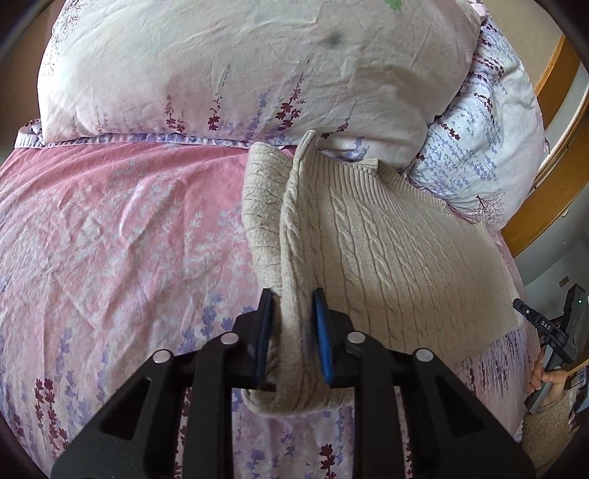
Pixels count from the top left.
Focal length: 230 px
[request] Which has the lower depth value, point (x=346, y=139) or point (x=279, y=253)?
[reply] point (x=279, y=253)
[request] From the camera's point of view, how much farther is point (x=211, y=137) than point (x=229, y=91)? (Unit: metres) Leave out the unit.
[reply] 0.05
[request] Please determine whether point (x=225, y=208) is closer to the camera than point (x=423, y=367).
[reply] No
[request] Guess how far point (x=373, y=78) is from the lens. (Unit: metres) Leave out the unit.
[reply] 0.16
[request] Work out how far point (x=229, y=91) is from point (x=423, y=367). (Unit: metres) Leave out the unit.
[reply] 0.21
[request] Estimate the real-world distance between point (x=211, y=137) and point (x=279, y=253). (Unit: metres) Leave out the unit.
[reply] 0.15
